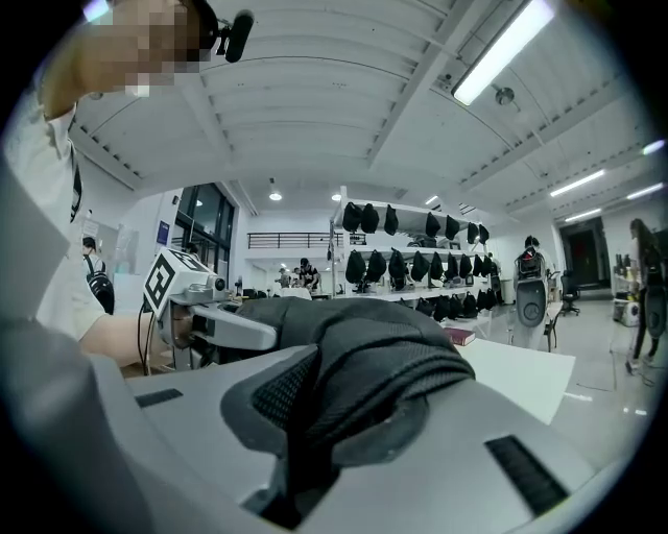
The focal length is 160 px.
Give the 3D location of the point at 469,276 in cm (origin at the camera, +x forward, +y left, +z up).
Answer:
(168.4, -177.4, -9.9)

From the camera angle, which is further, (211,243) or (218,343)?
(211,243)

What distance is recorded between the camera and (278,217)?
6755mm

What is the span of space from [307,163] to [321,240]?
508.2cm

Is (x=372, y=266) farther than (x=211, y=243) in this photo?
No

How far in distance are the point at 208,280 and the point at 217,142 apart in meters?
2.047

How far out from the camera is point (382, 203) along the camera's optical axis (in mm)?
1332

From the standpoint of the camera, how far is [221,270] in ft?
16.694

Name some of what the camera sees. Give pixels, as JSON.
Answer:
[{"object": "backpack", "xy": [376, 392]}]

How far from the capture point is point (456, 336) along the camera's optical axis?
2.272ft

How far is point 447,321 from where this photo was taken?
4.388 ft

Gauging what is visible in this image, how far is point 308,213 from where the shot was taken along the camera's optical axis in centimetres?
688.6

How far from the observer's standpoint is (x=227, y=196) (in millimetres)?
4974

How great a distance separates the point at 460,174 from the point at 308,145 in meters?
2.534

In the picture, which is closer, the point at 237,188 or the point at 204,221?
the point at 204,221

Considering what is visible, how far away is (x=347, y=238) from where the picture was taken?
4.064 ft

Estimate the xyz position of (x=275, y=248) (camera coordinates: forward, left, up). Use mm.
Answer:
(6770, 2582, 917)

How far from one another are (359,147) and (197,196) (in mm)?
4552
